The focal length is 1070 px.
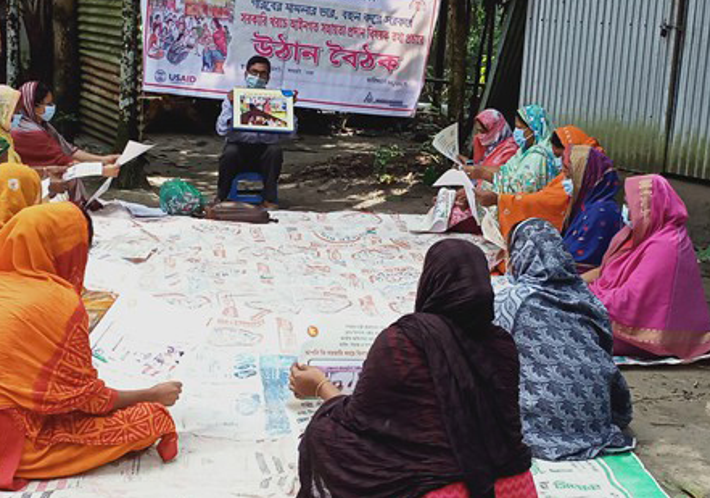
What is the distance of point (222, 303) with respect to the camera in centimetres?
609

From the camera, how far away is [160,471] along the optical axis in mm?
3865

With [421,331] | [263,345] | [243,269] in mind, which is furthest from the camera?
[243,269]

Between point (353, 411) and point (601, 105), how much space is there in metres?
6.38

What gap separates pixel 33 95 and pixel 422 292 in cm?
525

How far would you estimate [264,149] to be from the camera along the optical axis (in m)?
8.96

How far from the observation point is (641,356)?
18.6ft

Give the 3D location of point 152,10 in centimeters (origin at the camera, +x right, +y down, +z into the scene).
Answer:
(-175, -206, 938)

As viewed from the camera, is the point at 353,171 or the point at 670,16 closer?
the point at 670,16

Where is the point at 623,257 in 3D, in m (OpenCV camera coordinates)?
(1.48, 0.04, 5.82)

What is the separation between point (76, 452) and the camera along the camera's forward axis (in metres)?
3.77

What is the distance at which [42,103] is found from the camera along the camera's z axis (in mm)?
7900

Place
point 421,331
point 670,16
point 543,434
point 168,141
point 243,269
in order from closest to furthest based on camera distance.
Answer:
point 421,331 < point 543,434 < point 243,269 < point 670,16 < point 168,141

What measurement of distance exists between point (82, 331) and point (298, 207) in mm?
5927

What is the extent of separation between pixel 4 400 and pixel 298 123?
10.7 meters

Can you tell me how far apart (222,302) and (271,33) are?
440 cm

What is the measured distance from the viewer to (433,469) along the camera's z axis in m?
3.32

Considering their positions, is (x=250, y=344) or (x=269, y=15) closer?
(x=250, y=344)

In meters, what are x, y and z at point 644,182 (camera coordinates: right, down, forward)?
(1.56, -0.35, 5.69)

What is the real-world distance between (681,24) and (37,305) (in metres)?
6.27

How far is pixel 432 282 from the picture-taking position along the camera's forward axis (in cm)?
336

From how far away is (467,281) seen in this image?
10.8 ft
